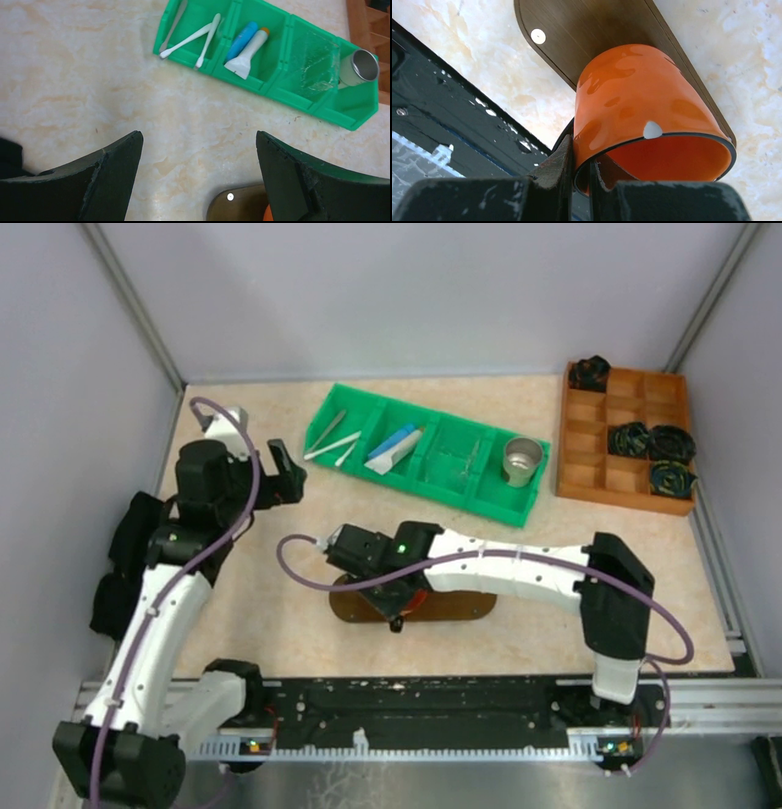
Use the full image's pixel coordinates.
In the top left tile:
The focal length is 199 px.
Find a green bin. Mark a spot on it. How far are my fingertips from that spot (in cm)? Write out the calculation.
Where the fingertips would meet: pixel (198, 136), depth ~ 14.9 cm
Green bin: pixel (354, 108), depth ~ 46.1 cm
Forward = object depth - fingertip depth = 46.1 - 14.9 = 31.2 cm
Right of the fingertips ~ 36.6 cm
Down from the fingertips ~ -2.4 cm
Distance = sqrt(forward**2 + right**2 + down**2) = sqrt(31.2**2 + 36.6**2 + (-2.4)**2) = 48.2 cm
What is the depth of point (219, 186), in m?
0.377
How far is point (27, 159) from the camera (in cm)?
31.0
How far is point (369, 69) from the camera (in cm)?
44.4
